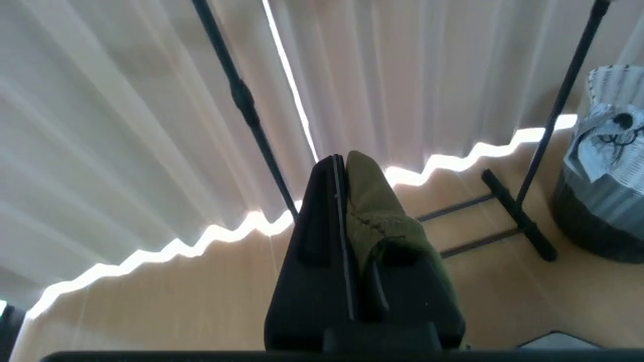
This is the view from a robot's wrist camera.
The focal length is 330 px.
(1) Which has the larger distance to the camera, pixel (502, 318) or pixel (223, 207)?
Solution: Pixel (223, 207).
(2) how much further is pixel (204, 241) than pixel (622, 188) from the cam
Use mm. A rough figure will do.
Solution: About 538 millimetres.
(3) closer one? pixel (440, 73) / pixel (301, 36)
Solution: Pixel (301, 36).
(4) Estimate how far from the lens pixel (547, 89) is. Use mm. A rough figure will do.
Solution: About 1176 millimetres.
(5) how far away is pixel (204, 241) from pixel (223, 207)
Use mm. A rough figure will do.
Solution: About 232 millimetres.
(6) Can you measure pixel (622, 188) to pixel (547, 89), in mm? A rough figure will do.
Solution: About 496 millimetres.
